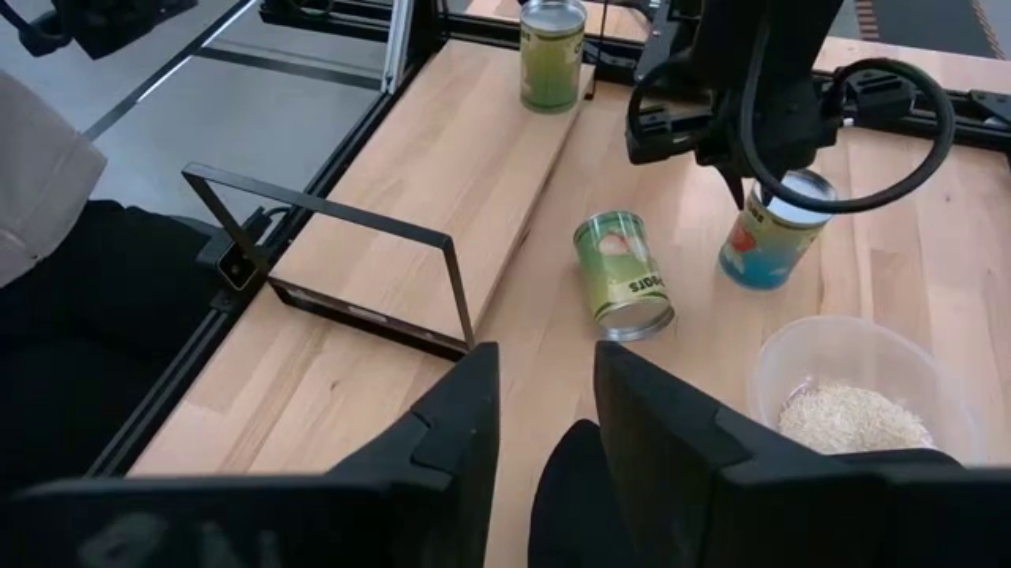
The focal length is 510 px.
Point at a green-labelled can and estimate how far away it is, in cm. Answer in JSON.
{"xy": [626, 292], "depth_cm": 41.4}
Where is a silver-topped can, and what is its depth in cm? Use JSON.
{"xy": [774, 234], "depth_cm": 42.6}
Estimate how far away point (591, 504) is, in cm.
30.3
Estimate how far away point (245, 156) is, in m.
1.793
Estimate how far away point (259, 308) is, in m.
0.493
